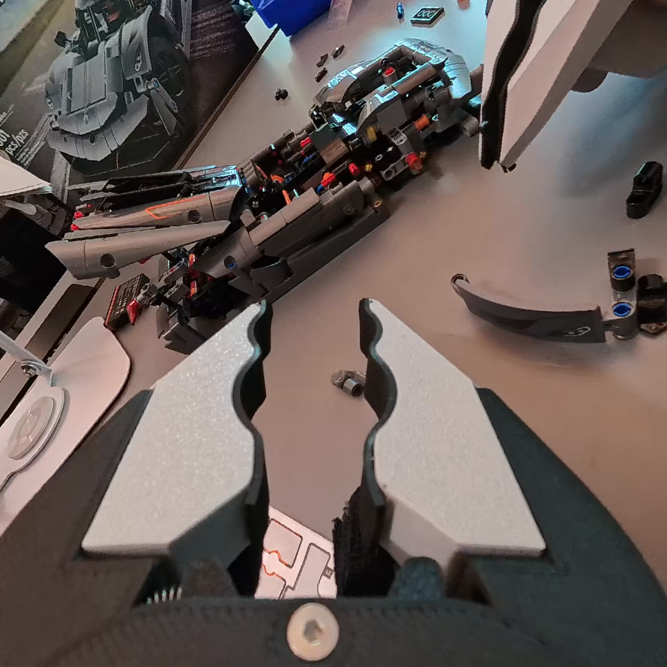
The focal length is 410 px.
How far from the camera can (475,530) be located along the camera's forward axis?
6.4 cm

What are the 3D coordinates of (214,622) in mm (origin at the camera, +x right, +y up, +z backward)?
(-15, -35, -48)

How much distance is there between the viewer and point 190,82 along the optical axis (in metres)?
0.586

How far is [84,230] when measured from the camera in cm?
24.9

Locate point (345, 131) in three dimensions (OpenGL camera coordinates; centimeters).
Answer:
(0.6, 13.0, -27.3)

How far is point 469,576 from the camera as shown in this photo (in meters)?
0.060

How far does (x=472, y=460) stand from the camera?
0.076 m

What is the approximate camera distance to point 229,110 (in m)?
0.581

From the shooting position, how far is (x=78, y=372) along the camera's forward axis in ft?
1.305

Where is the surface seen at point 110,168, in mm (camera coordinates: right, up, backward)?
(-293, 213, -531)

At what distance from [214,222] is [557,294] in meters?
0.196

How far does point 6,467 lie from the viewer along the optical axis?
1.198 feet

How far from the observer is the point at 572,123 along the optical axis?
0.750 ft

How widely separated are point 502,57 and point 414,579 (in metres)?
0.192
